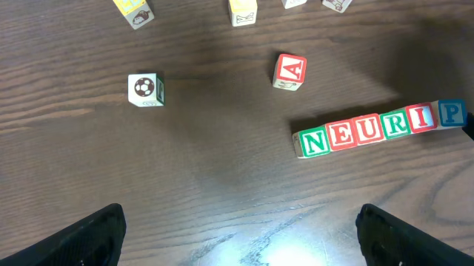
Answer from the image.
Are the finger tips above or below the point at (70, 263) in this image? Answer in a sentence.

In the image, the finger tips are above the point at (70, 263).

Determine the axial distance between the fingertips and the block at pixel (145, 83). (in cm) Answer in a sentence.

Only counting the approach direction, the block at pixel (145, 83) is forward of the fingertip plane by 18.0 cm.

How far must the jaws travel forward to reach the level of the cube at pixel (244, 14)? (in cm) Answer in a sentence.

For the fingertips to be even with the cube at pixel (244, 14), the arm must advance 23.5 cm.

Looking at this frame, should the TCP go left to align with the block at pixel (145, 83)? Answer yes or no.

yes

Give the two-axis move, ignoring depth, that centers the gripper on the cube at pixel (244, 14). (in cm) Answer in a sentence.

To face the cube at pixel (244, 14) head-on, the hand should translate 0.7 cm right and 7.4 cm up.

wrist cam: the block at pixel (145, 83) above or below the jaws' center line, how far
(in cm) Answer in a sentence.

The up/down offset of the block at pixel (145, 83) from the tool axis, in the gripper's frame, is 0.8 cm up.

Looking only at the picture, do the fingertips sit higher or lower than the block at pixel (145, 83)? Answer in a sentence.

The fingertips are lower in the picture.

